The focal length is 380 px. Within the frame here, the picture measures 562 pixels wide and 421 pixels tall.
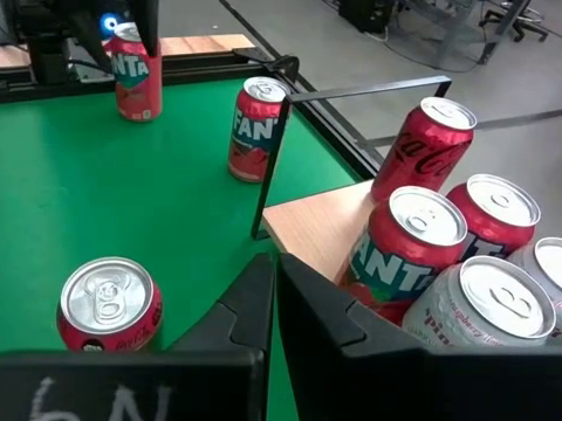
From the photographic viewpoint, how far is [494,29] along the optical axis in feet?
10.973

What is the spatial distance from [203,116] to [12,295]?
365 millimetres

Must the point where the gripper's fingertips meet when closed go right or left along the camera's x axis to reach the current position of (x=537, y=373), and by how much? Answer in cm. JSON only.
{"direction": "right", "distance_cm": 2.4}

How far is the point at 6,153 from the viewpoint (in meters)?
0.441

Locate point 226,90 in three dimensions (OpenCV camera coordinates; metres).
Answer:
(-0.096, -0.208, 0.653)

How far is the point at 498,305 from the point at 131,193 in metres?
0.378

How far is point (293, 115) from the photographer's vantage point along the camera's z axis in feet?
2.098

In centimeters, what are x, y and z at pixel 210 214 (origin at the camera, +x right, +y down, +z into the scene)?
(-8.5, 0.5, 44.9)

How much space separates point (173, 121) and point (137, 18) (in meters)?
0.232

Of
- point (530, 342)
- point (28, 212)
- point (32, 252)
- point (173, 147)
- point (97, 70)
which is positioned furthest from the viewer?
point (97, 70)

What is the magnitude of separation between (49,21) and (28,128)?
0.471 ft

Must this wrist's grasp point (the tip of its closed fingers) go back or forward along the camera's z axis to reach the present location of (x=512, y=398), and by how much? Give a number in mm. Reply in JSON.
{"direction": "back", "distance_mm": 71}

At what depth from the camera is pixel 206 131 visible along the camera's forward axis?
0.560 meters

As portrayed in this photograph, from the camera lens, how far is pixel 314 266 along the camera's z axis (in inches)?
14.66

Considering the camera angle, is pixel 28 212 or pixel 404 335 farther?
pixel 28 212

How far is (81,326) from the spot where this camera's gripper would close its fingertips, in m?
0.156

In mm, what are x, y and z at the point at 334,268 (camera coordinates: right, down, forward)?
(50, 56, 375)

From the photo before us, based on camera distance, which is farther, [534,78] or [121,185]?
[534,78]

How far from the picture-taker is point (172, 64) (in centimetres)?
66.5

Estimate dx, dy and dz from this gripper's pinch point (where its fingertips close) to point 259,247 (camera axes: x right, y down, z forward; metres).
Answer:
(-0.026, 0.024, 0.322)

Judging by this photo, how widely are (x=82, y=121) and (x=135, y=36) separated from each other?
0.472 ft

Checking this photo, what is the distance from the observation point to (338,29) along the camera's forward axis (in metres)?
3.313

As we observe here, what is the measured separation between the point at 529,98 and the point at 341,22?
1622 millimetres

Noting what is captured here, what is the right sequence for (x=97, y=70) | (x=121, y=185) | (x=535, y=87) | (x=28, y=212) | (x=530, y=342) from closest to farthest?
1. (x=530, y=342)
2. (x=28, y=212)
3. (x=121, y=185)
4. (x=97, y=70)
5. (x=535, y=87)

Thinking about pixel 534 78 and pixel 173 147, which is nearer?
pixel 173 147

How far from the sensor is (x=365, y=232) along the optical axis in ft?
0.933

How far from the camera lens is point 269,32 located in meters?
3.013
